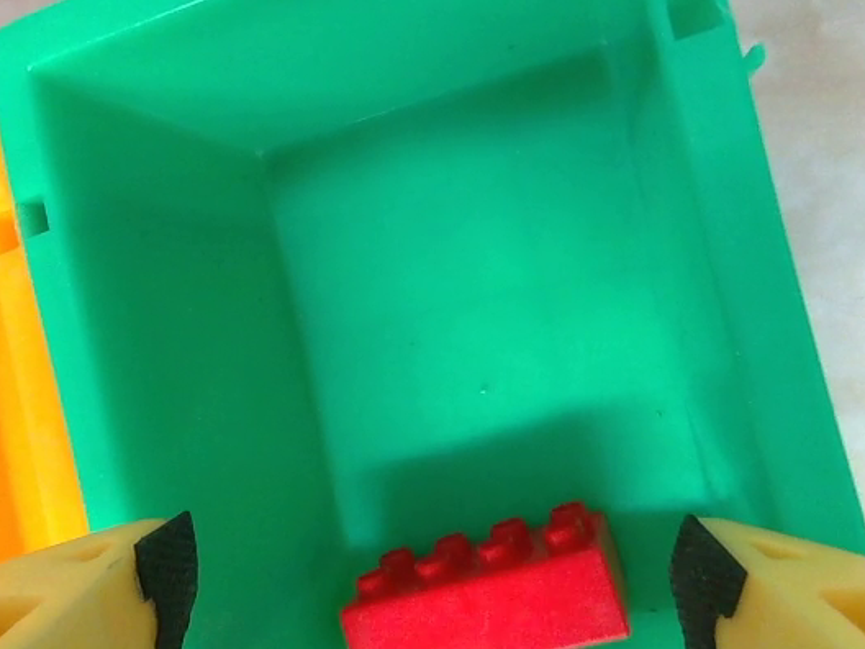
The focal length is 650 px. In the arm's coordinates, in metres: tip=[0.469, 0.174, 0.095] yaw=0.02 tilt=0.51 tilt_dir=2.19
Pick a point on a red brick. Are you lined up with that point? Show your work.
Red brick: at (485, 617)
Where the gripper would land: (522, 432)
Gap right in the picture ≈ -0.003 m
Gap up in the picture ≈ -0.036 m
Picture right, in the arm's axes = (cos(yaw), sin(yaw)) = (cos(0.02), sin(0.02)) = (1.000, 0.020)
Picture up, in the arm's axes = (-sin(yaw), cos(yaw)) = (-0.020, 1.000)
Move = gap right × picture right + gap up × picture up = -0.003 × (1.000, 0.020) + (-0.036) × (-0.020, 1.000) = (-0.002, -0.036) m
Target = tip + move = (0.469, 0.174) + (-0.002, -0.036) = (0.467, 0.138) m
Length of the move = √((-0.002)² + (-0.036)²) = 0.036 m
Lined up (within 0.02 m)? 0.036 ≥ 0.02, so no
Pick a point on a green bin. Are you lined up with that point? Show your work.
Green bin: at (395, 23)
Where the gripper would land: (522, 432)
Gap right in the picture ≈ -0.018 m
Gap up in the picture ≈ 0.090 m
Picture right, in the arm's axes = (cos(yaw), sin(yaw)) = (cos(0.02), sin(0.02)) = (1.000, 0.020)
Picture up, in the arm's axes = (-sin(yaw), cos(yaw)) = (-0.020, 1.000)
Move = gap right × picture right + gap up × picture up = -0.018 × (1.000, 0.020) + 0.090 × (-0.020, 1.000) = (-0.020, 0.090) m
Target = tip + move = (0.469, 0.174) + (-0.020, 0.090) = (0.449, 0.264) m
Length of the move = √((-0.020)² + 0.090²) = 0.092 m
Lined up (within 0.02 m)? 0.092 ≥ 0.02, so no
